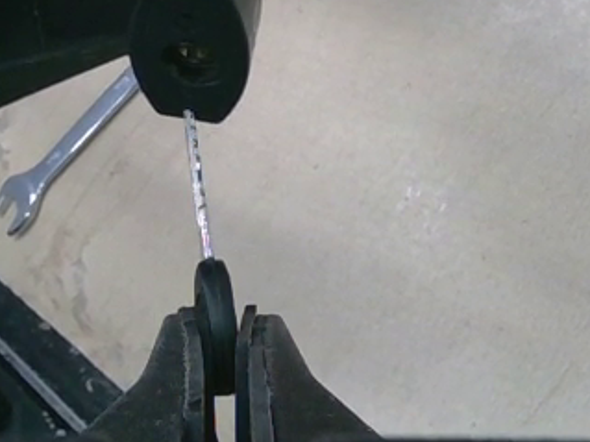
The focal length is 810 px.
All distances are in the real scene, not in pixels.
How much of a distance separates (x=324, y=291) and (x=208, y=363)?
0.748 ft

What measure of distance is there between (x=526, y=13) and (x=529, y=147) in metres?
0.053

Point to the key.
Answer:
[195, 180]

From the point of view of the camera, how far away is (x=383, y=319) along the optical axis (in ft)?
1.055

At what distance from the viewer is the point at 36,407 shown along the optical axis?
16.53 inches

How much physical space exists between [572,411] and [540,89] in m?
0.115

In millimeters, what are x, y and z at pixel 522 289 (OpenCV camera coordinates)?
(80, 24, 294)

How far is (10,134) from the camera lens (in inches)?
19.01

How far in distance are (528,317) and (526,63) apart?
9.5 cm

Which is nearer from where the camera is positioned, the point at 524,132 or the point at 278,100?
the point at 524,132

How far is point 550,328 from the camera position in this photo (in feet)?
0.938

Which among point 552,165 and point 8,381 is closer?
point 552,165

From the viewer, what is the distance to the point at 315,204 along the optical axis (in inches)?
13.73

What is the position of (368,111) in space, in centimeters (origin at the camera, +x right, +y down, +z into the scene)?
(3.1, -4.7, 34.2)

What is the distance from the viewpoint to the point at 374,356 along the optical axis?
32.1 centimetres

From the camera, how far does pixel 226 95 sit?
0.541 feet

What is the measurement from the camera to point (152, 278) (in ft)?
1.296

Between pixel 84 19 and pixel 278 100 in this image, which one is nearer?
pixel 84 19
